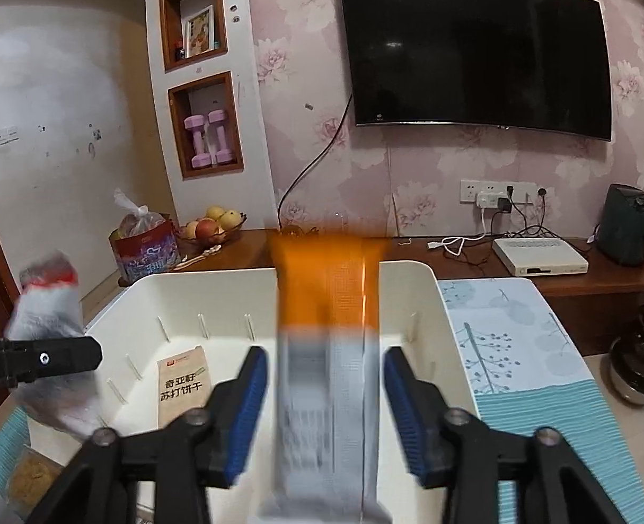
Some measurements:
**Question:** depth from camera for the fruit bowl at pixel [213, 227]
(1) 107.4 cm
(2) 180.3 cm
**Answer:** (1) 107.4 cm

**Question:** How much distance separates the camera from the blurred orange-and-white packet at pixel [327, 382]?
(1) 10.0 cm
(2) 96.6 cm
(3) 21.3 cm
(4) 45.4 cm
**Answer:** (1) 10.0 cm

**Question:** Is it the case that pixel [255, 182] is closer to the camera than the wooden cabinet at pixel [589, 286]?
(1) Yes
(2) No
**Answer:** (2) No

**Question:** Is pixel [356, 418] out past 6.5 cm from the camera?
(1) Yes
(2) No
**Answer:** (1) Yes

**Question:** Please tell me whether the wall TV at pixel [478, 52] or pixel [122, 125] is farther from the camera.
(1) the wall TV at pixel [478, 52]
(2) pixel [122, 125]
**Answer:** (2) pixel [122, 125]

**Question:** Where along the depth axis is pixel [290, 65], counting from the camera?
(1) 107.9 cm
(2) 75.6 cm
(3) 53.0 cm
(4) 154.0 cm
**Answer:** (1) 107.9 cm

